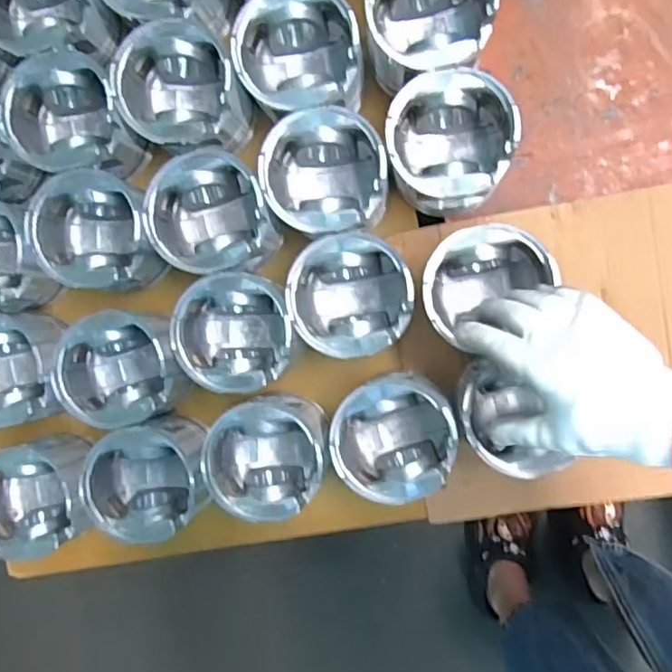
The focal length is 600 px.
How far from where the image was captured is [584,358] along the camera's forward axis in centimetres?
40.7

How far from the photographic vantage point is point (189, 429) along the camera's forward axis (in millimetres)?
620

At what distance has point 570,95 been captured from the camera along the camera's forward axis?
23.29 inches

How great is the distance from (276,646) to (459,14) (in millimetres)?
1333

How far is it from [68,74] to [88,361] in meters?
0.275

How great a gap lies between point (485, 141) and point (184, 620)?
1.311 meters

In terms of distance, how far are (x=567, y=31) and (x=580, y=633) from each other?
0.684 m

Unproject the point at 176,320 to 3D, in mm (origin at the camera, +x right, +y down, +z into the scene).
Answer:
(-147, -14, 557)

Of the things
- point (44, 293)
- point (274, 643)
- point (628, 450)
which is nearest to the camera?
point (628, 450)

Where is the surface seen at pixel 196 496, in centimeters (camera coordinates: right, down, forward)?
(-12.8, 14.8, 55.4)

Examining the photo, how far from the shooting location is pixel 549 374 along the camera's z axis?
40.6 cm

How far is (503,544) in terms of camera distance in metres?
0.975

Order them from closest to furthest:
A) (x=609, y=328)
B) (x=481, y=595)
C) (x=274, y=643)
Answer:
(x=609, y=328) < (x=481, y=595) < (x=274, y=643)

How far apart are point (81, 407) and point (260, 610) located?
0.984 metres

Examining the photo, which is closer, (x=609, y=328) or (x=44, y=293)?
(x=609, y=328)

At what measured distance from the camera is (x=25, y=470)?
0.597 meters

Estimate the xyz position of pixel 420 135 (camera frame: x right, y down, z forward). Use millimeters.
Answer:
(81, -192, 580)

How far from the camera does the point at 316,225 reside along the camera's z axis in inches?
20.99

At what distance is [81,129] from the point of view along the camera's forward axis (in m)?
0.631

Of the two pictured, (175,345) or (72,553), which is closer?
(175,345)

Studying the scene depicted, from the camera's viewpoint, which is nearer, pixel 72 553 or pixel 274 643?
pixel 72 553

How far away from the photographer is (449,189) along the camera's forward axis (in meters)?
0.525

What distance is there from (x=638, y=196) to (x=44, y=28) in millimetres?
594
